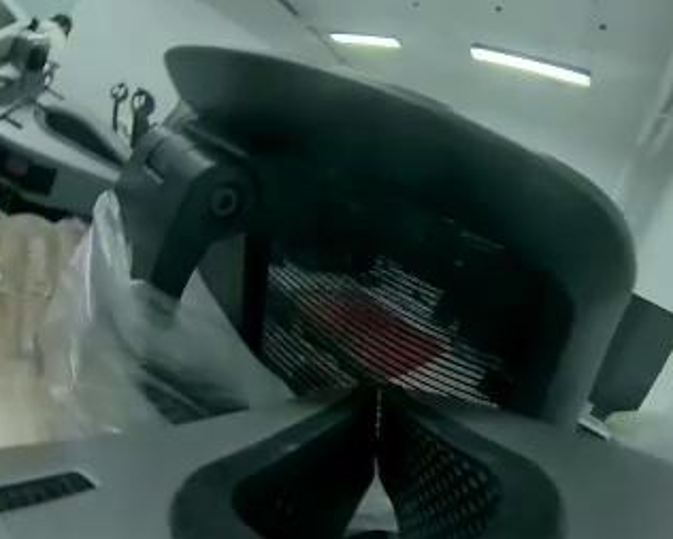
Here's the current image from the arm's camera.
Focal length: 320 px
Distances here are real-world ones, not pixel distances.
Say how far the point at [369, 69] is from the point at [608, 41]. Reply in plain English.
=> Going straight from the point at [369, 69] to the point at [608, 41] covers 12.4 feet.
Estimate the depth separation of the point at [414, 5] relative to the point at [650, 75]. Reply in plain English.
=> The range offset of the point at [414, 5] beyond the point at [650, 75] is 3.8 feet.
What's farther from the viewpoint: the point at [369, 69] or the point at [639, 418]? Reply in plain English.
=> Between the point at [369, 69] and the point at [639, 418], the one lying at greater depth is the point at [369, 69].
Is the point at [422, 30] set back farther from the camera than the point at [608, 41]?
=> Yes
Range to the point at [561, 73]? Reply in plain English.
=> Measured from the camera, the point at [561, 73] is 6.7 feet away.
Any idea how far the point at [422, 30] is from the point at [639, 418]? Reply in plain English.
=> The estimated distance from the point at [639, 418] to the point at [422, 30] is 15.1 feet.
